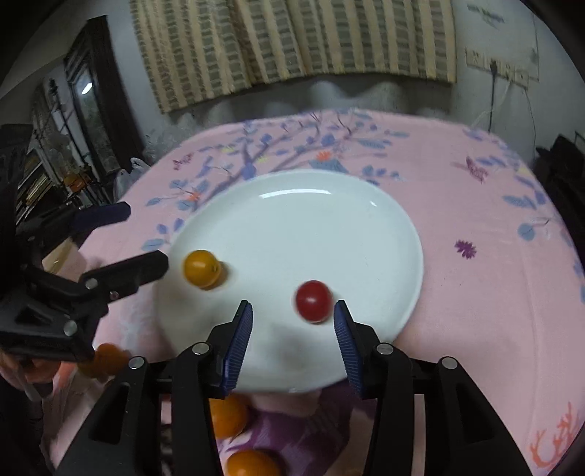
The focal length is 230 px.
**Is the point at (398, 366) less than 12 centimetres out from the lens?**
Yes

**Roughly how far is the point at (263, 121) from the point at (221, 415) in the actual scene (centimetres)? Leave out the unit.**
61.9

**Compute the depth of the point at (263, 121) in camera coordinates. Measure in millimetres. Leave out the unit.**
533

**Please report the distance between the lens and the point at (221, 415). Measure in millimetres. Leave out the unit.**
114

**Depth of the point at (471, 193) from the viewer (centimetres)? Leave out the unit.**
23.6

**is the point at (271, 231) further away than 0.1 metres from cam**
Yes

